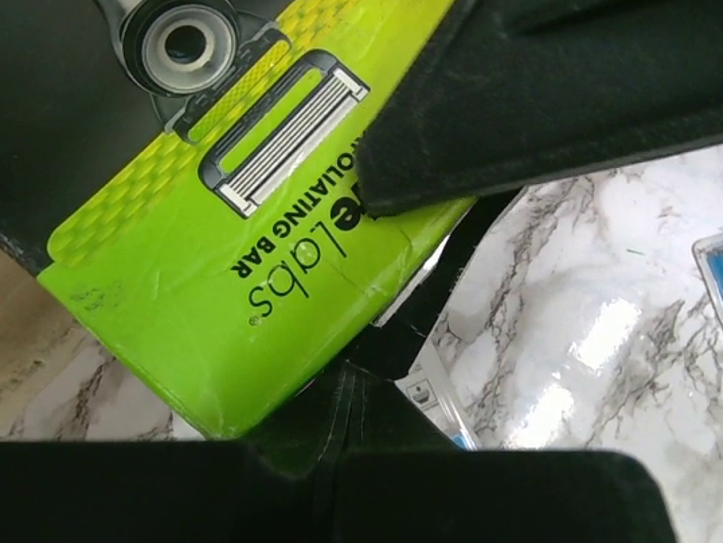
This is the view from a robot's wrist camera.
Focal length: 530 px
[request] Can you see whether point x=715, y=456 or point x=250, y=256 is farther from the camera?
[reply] Point x=715, y=456.
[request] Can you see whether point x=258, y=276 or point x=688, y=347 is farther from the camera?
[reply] Point x=688, y=347.
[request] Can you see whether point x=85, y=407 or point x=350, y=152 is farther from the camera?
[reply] Point x=85, y=407.
